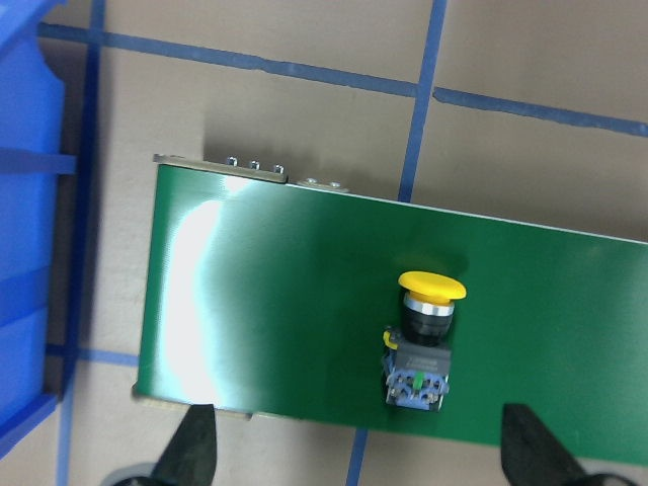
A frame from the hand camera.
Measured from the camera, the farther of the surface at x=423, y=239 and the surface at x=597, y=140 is the surface at x=597, y=140.
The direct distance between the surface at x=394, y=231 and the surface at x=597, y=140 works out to 7 in.
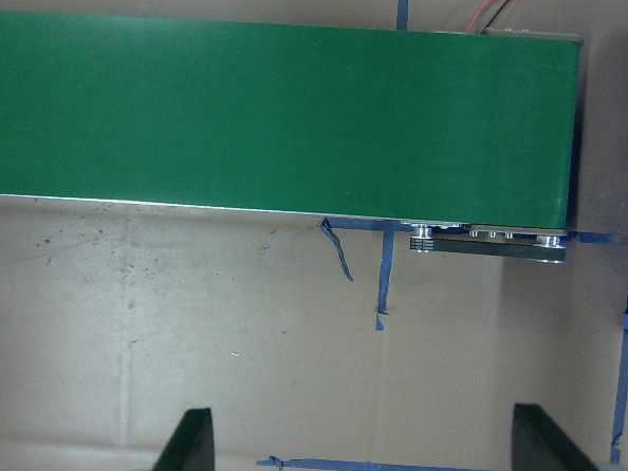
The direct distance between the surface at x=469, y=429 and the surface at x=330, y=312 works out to 7 in.
